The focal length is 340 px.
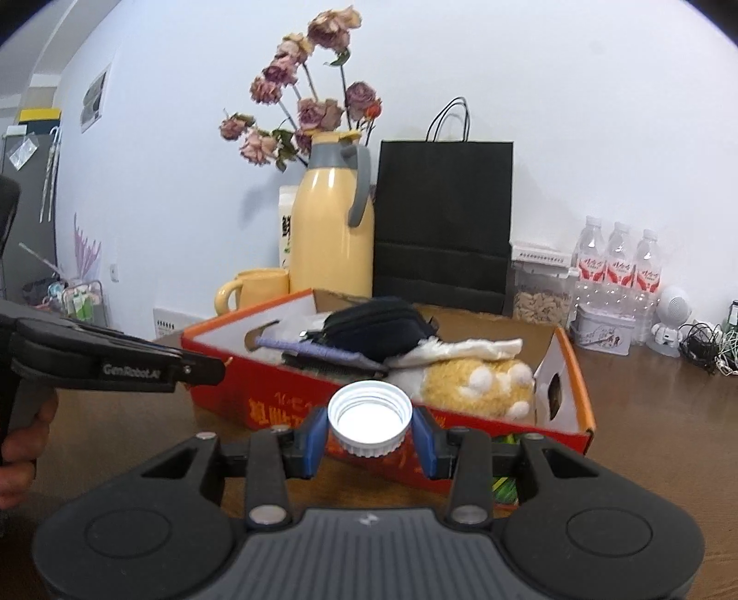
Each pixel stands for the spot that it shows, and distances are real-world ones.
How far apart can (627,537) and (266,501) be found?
0.228 feet

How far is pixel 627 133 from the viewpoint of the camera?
1.467 feet

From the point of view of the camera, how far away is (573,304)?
54.9cm

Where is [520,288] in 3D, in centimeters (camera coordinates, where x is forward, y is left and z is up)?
(53.6, -25.3, 7.6)

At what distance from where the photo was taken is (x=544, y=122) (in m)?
0.520

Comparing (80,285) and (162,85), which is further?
(80,285)

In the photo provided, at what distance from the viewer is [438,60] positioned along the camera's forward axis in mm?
556

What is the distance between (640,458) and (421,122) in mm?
699

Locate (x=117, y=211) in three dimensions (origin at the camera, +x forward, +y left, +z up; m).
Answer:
(1.161, 1.141, 0.548)

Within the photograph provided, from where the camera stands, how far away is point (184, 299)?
107.4cm

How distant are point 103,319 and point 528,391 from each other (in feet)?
6.280

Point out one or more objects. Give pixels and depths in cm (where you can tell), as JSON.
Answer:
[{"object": "white bottle cap", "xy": [370, 423], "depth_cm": 14.2}, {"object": "red cardboard box", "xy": [458, 419]}]

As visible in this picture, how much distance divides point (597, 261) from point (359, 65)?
2.203ft

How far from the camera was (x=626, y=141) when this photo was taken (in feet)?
1.494

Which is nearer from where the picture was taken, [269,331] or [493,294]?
[269,331]

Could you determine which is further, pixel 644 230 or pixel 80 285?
pixel 80 285

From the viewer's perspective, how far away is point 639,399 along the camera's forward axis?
0.327m

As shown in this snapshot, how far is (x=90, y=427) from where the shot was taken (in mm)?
234
